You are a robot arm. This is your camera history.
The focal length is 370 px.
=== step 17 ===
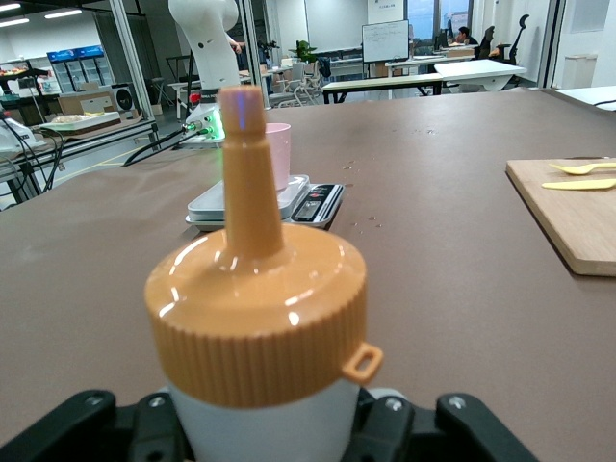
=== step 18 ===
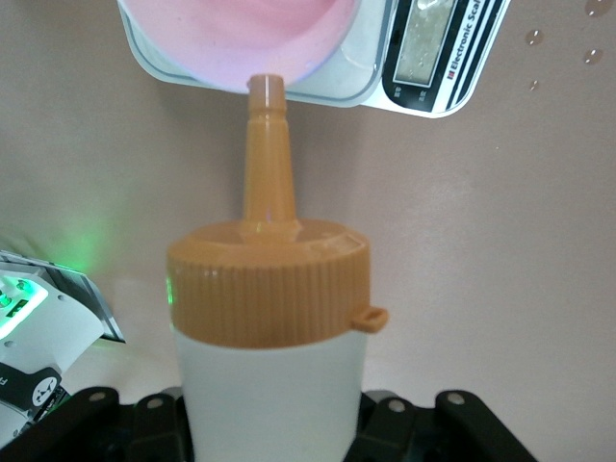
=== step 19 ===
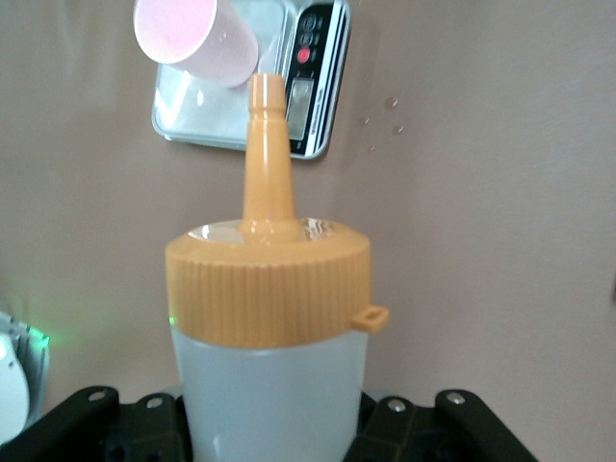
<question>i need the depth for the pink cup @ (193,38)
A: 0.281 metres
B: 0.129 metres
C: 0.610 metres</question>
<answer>A: 0.281 metres</answer>
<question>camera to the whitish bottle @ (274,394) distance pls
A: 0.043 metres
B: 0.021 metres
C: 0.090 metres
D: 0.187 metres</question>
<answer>C: 0.090 metres</answer>
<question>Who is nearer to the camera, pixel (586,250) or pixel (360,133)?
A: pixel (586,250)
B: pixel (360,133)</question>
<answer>A: pixel (586,250)</answer>
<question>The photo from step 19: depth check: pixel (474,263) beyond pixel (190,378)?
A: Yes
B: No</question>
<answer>A: Yes</answer>
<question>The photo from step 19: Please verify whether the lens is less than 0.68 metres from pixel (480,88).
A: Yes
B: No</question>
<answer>A: Yes</answer>
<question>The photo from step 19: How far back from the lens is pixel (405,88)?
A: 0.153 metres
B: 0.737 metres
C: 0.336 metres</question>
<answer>C: 0.336 metres</answer>
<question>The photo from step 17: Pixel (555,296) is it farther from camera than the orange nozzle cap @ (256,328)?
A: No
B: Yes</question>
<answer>B: Yes</answer>
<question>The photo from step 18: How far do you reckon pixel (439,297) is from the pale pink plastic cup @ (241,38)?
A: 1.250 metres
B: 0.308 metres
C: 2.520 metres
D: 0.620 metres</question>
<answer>B: 0.308 metres</answer>
